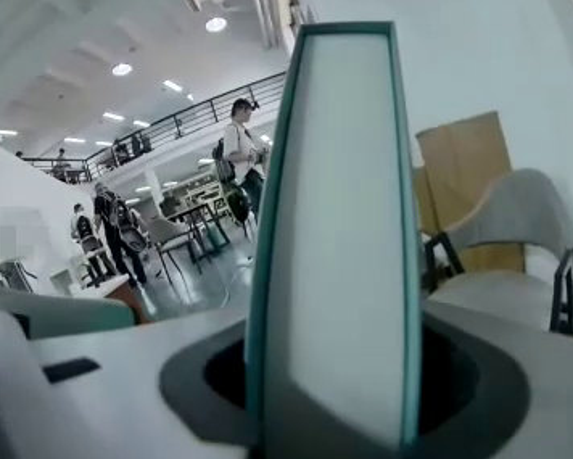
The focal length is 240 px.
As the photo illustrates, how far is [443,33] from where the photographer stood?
2.090 feet

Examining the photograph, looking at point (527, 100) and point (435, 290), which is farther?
point (435, 290)

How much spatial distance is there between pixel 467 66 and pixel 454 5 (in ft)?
0.819

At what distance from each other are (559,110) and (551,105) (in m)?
0.030

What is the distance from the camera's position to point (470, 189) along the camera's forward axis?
0.916m

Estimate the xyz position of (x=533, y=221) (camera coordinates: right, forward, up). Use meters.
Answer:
(0.813, 0.558, -0.018)

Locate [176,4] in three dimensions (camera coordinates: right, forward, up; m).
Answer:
(-2.839, 3.959, 4.846)

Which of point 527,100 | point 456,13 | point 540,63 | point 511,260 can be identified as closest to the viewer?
point 540,63

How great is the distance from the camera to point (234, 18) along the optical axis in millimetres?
4483

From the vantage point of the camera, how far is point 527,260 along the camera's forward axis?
2.399ft

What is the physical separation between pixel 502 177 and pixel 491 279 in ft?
1.253

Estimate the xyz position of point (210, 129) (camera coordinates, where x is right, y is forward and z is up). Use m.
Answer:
(-2.061, 5.925, 2.489)

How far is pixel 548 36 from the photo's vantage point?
26.2 cm

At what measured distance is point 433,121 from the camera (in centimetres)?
102.7

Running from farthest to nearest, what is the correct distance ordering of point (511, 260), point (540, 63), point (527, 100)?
point (511, 260) > point (527, 100) > point (540, 63)

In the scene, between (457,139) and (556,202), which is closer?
(556,202)

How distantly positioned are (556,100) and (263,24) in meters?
6.461

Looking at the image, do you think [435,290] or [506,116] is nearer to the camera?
[506,116]

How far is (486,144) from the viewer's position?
0.708 meters

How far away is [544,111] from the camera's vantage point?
1.311ft

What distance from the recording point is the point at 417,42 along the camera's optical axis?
826 mm

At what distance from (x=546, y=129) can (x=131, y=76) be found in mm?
7649

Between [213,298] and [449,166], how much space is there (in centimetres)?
208.6
